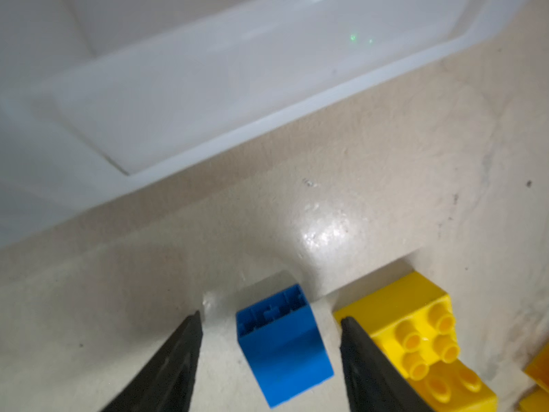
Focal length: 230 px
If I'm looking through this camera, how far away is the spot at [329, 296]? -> Roughly 4.3 inches.
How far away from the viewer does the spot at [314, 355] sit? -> 3.8 inches from the camera.
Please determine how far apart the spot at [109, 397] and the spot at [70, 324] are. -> Around 1.5 inches, point to point.
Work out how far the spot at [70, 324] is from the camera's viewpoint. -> Its depth is about 3.6 inches.
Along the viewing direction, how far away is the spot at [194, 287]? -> Its depth is about 3.8 inches.
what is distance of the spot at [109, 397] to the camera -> About 4.0 inches from the camera.
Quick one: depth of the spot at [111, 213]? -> Looks like 3.3 inches.
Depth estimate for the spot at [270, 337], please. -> Estimated at 3.6 inches.
